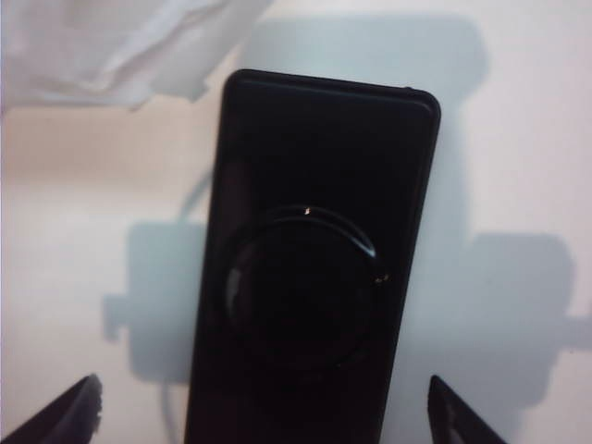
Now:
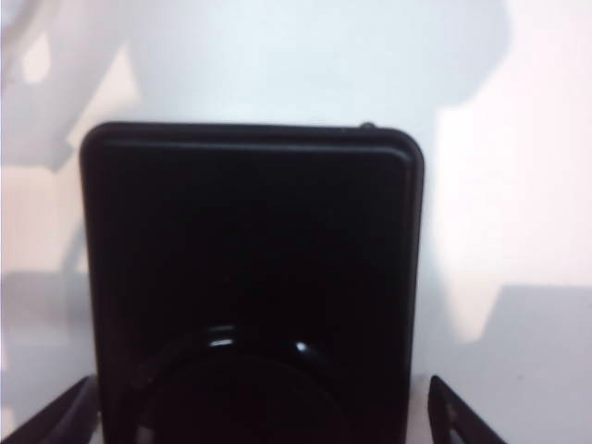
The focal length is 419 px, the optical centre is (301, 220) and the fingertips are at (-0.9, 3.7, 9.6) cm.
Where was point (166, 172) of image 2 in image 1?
[277, 102]
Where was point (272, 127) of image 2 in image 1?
[348, 80]
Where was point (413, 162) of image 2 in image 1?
[433, 113]
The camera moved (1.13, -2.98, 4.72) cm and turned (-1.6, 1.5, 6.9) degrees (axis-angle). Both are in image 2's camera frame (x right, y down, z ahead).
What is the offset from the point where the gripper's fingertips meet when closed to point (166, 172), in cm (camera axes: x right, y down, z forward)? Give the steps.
In image 1: (277, 102)
Lens distortion: small
With the camera's turn undone = (277, 102) rotated by (1.6, -1.5, -6.9) degrees = (251, 93)
Shift in x = 251 − 166 = 85 px
Pixels from centre = 251 − 301 = -50 px
Depth = (focal length × move right − pixels from centre × move ahead) / shift = (419 × 1.13 − (-50) × 4.72) / 85 = (473.47 − (-236)) / 85 = 709.47 / 85 = 8.3 cm
Right of the camera = (x − centre x) × depth / focal length = (166 − 301) × 8.3 / 419 = -2.7 cm
Down from the camera = (y − centre y) × depth / focal length = (172 − 220) × 8.3 / 419 = -1.0 cm
Offset = (right, down, depth) − fingertips = (-2.7, -1.0, 8.3) − (-0.9, 3.7, 9.6) = (-1.8, -4.7, -1.3) cm
If I closed now, would that point be between the fingertips? no
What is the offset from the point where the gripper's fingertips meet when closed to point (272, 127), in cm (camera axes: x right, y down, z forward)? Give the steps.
In image 1: (348, 80)
Lens distortion: small
With the camera's turn undone = (348, 80) rotated by (1.6, -1.5, -6.9) degrees = (319, 63)
Shift in y = 63 − 127 = -64 px
Pixels from centre = 63 − 220 = -157 px
Depth = (focal length × move down − pixels from centre × move ahead) / shift = (419 × (-2.98) − (-157) × 4.72) / (-64) = (-1248.62 − (-741.04)) / (-64) = -507.58 / (-64) = 7.9 cm
Right of the camera = (x − centre x) × depth / focal length = (272 − 301) × 7.9 / 419 = -0.5 cm
Down from the camera = (y − centre y) × depth / focal length = (127 − 220) × 7.9 / 419 = -1.8 cm
Offset = (right, down, depth) − fingertips = (-0.5, -1.8, 7.9) − (-0.9, 3.7, 9.6) = (0.4, -5.5, -1.7) cm
If I closed now, would that point be between the fingertips? no
